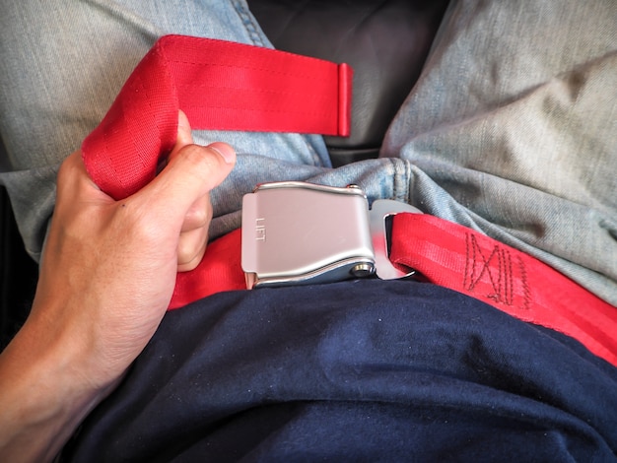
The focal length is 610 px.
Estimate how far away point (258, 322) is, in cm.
32.2
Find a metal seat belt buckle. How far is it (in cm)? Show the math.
Position in the image: (314, 234)
Endpoints: (243, 234), (419, 211)
Span in the image = √((419 - 243)² + (234 - 211)²) = 177 px
True span ≈ 10.0 cm
Distance from the camera = focal length × true span / span in the image = 610 × 10.0 / 177 = 34.5 cm
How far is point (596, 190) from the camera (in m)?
0.374
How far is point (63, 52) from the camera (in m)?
0.392
